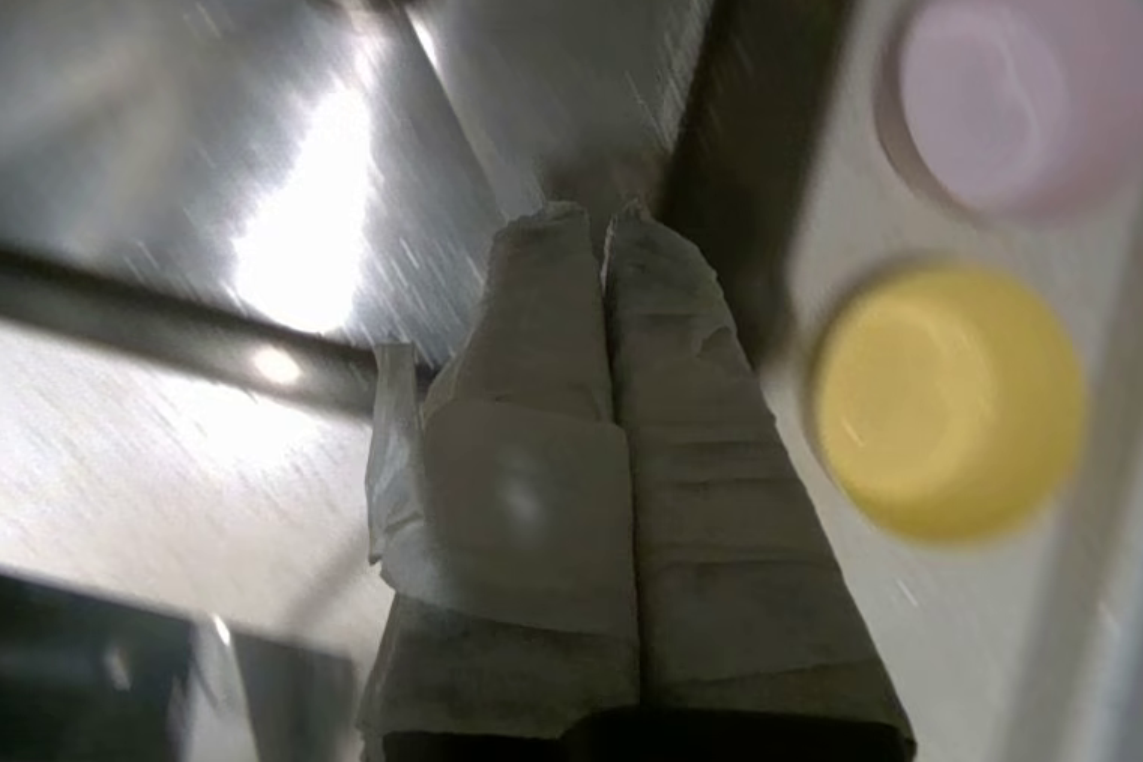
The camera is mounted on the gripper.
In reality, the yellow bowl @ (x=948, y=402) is 12.3 cm wide.
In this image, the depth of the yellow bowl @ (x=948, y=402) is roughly 45.3 cm.
